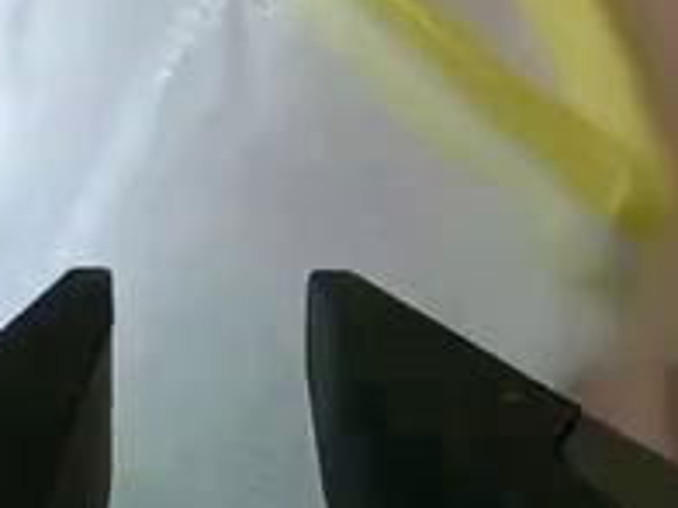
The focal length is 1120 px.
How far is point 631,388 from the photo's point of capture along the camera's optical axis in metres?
0.199

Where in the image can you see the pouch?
(181, 88)

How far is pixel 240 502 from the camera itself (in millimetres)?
244

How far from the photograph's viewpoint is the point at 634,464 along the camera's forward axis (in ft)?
0.245

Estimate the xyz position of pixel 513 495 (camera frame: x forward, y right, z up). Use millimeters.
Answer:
(70, 10, -14)

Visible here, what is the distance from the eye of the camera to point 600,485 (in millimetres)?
71

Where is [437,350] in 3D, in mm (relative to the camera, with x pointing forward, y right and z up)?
(90, 7, -7)

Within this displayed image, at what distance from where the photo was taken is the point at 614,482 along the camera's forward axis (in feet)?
0.237

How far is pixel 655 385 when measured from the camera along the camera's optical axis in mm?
197

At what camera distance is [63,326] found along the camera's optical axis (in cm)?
8.7

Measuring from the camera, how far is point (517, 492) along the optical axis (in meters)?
0.070
